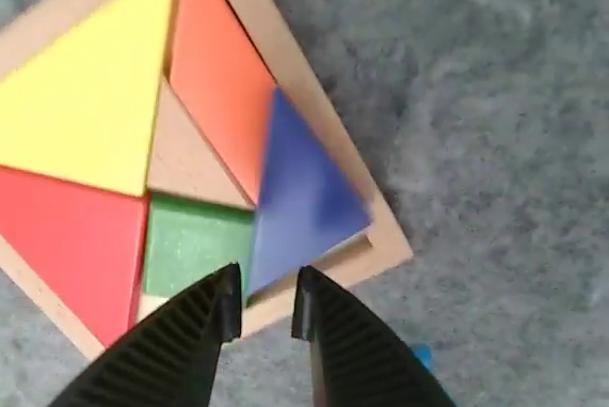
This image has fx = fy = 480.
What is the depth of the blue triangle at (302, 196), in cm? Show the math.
Physical size ≈ 3.4 cm
Endpoints: (259, 190), (366, 205)
Size in pixels = √((366 - 259)² + (205 - 190)²) = 108 px
Depth = focal length · physical size / size in pixels = 480 · 3.4 / 108 = 15.1 cm
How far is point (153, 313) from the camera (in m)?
0.106
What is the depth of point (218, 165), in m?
0.147
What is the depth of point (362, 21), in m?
0.135
